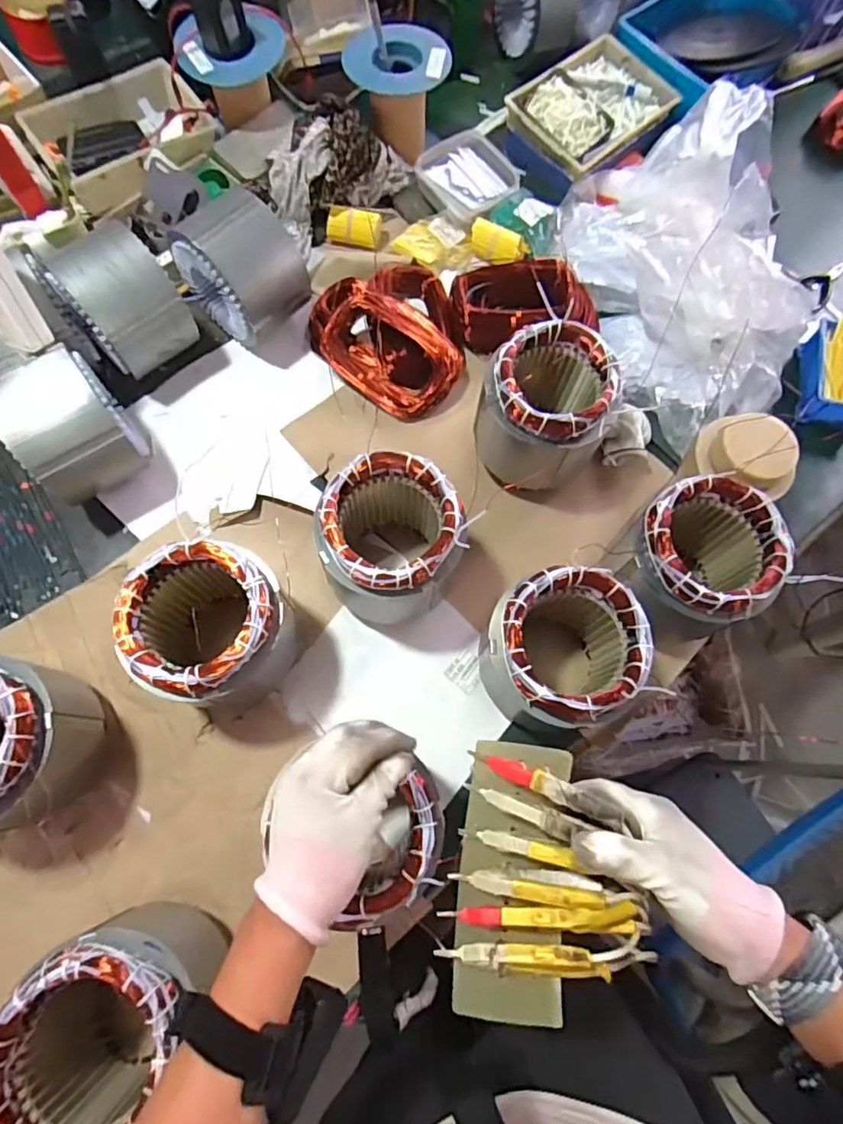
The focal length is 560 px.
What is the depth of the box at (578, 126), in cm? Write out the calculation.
Edge pixels: (513, 162), (654, 72)
Real size ≈ 27.2 cm
Size in pixels = √((654 - 513)² + (162 - 72)²) = 167 px
Depth = focal length × real size / size in pixels = 560 × 27.2 / 167 = 91.2 cm
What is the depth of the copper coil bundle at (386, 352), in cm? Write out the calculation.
Edge pixels: (311, 348), (461, 348)
Real size ≈ 20.7 cm
Size in pixels = 461 - 311 = 150 px
Depth = focal length × real size / size in pixels = 560 × 20.7 / 150 = 77.3 cm
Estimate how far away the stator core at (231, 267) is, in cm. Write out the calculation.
Edge pixels: (200, 206), (288, 316)
Real size ≈ 18.8 cm
Size in pixels = √((288 - 200)² + (316 - 206)²) = 141 px
Depth = focal length × real size / size in pixels = 560 × 18.8 / 141 = 74.7 cm
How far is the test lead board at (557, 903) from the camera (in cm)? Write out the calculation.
Edge pixels: (546, 750), (544, 1028)
Real size ≈ 19.3 cm
Size in pixels = √((546 - 544)² + (1028 - 750)²) = 278 px
Depth = focal length × real size / size in pixels = 560 × 19.3 / 278 = 38.9 cm
